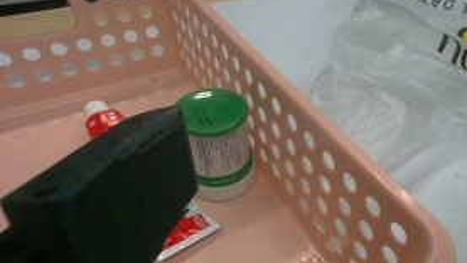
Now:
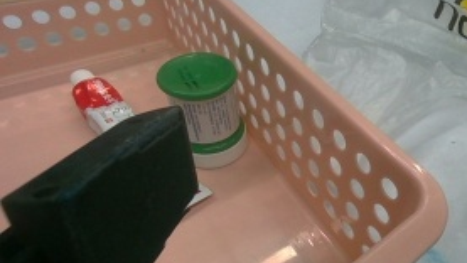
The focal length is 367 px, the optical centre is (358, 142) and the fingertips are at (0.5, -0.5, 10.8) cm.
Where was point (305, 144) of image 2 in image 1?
[315, 182]
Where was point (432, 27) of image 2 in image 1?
[436, 61]
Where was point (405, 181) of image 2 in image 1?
[413, 226]
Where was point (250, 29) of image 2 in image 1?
[261, 68]
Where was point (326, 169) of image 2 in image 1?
[334, 207]
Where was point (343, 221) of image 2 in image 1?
[350, 258]
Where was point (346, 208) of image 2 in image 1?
[353, 245]
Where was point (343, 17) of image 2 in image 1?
[350, 52]
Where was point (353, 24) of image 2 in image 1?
[359, 59]
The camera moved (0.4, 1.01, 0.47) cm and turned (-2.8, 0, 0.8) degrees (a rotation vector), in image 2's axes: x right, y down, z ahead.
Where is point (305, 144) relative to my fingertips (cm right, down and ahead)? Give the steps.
In image 1: (315, 182)
Lens distortion: small
Corrected for the turn = (315, 182) rotated by (2.8, 0, -0.8) degrees = (316, 165)
Shift in y = 165 - 144 = 21 px
Pixels from centre = 165 - 142 = 23 px
Depth = (focal length × move down - pixels from centre × move ahead) / shift = (367 × 1.01 - 23 × 0.47) / 21 = (370.67 - 10.81) / 21 = 359.86 / 21 = 17.1 cm
Right of the camera = (x - centre x) × depth / focal length = (305 - 358) × 17.1 / 367 = -2.5 cm
Down from the camera = (y - centre y) × depth / focal length = (144 - 142) × 17.1 / 367 = 0.1 cm
Offset = (right, down, depth) - fingertips = (-2.5, 0.1, 17.1) - (0.5, -0.5, 10.8) = (-3.0, 0.6, 6.3) cm
Between the fingers? no
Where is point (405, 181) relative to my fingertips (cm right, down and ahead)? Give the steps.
In image 1: (413, 226)
Lens distortion: small
Corrected for the turn = (413, 226) rotated by (2.8, 0, -0.8) degrees = (413, 207)
Shift in y = 207 - 181 = 26 px
Pixels from centre = 207 - 142 = 65 px
Depth = (focal length × move down - pixels from centre × move ahead) / shift = (367 × 1.01 - 65 × 0.47) / 26 = (370.67 - 30.55) / 26 = 340.12 / 26 = 13.1 cm
Right of the camera = (x - centre x) × depth / focal length = (405 - 358) × 13.1 / 367 = 1.7 cm
Down from the camera = (y - centre y) × depth / focal length = (181 - 142) × 13.1 / 367 = 1.4 cm
Offset = (right, down, depth) - fingertips = (1.7, 1.4, 13.1) - (0.5, -0.5, 10.8) = (1.2, 1.9, 2.3) cm
Between the fingers? no
